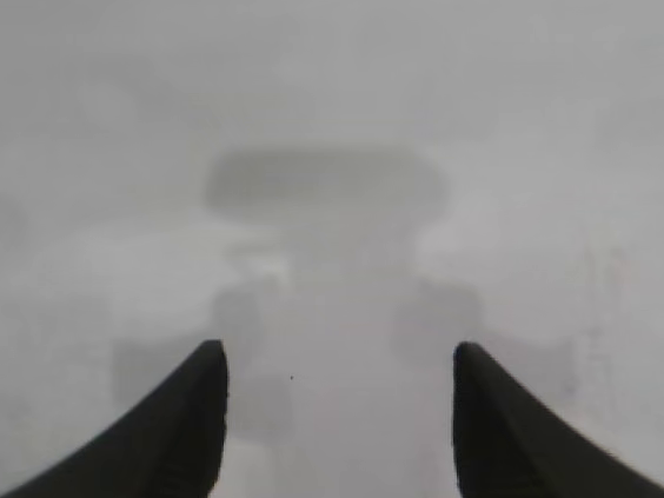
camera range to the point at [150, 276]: 21 centimeters
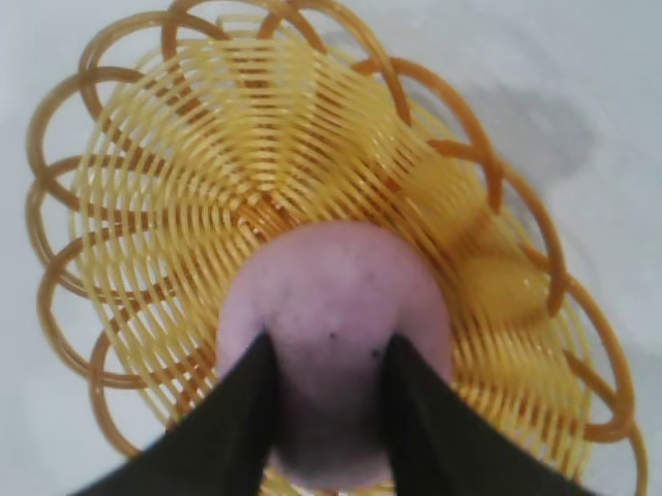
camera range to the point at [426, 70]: 15 centimeters
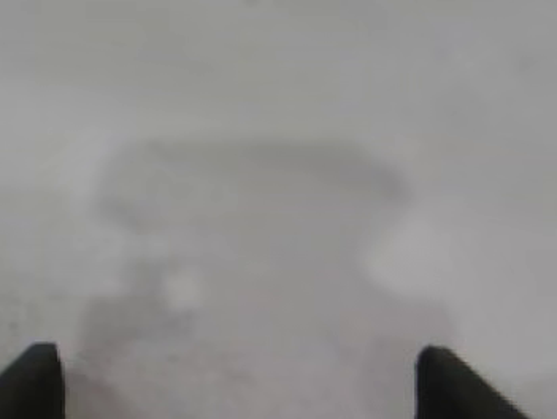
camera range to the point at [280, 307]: 22 centimeters
